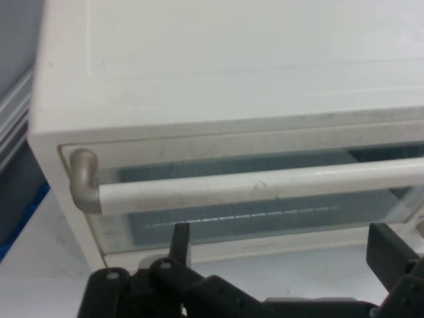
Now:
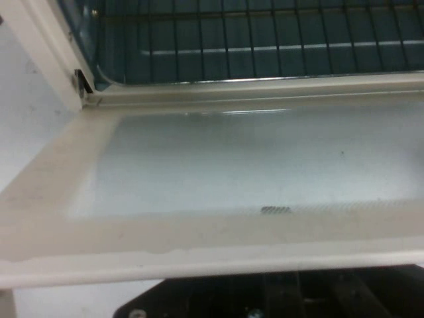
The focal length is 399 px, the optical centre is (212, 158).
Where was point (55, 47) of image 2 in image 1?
[99, 237]
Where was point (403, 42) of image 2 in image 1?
[320, 206]
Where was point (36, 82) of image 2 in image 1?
[66, 249]
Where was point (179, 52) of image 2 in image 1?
[171, 222]
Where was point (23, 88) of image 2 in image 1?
[57, 254]
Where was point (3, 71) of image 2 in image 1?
[41, 242]
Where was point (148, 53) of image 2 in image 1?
[149, 224]
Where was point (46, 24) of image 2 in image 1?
[97, 227]
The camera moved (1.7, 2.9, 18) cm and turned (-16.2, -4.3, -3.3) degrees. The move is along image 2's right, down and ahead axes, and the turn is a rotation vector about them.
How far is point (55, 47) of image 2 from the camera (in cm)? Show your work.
Match in image 1: (99, 237)
Lens distortion: small
Without the rotation = (99, 237) rotated by (16.2, 4.3, 3.3) degrees = (131, 117)
Shift in x = 131 - 55 = 76 px
Pixels from centre = 131 - 212 = -81 px
Depth = (focal length * move right - pixels from centre * move ahead) / shift = (399 * 1.7 - (-81) * 18) / 76 = (678.3 - (-1458)) / 76 = 2136.3 / 76 = 28.1 cm
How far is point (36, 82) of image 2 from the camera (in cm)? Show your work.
Match in image 1: (66, 249)
Lens distortion: small
Without the rotation = (66, 249) rotated by (16.2, 4.3, 3.3) degrees = (100, 127)
Shift in x = 100 - 36 = 64 px
Pixels from centre = 100 - 212 = -112 px
Depth = (focal length * move right - pixels from centre * move ahead) / shift = (399 * 1.7 - (-112) * 18) / 64 = (678.3 - (-2016)) / 64 = 2694.3 / 64 = 42.1 cm
